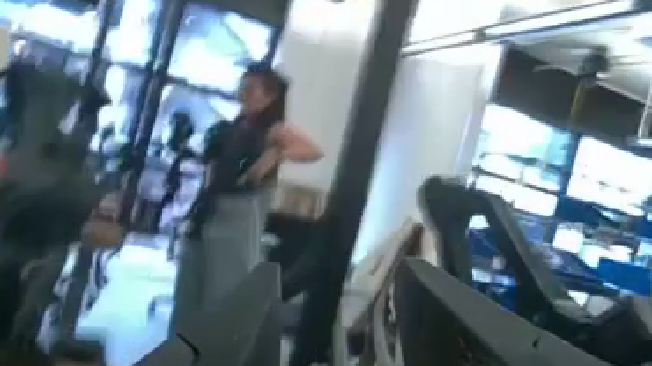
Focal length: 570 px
From the lens, pixel (462, 136) is about 4.16 meters away.
The real-world distance between pixel (434, 7) and pixel (628, 236) is approximately 2.37 meters.
A straight line from pixel (319, 101) to pixel (462, 136) would be 1.05 meters long.
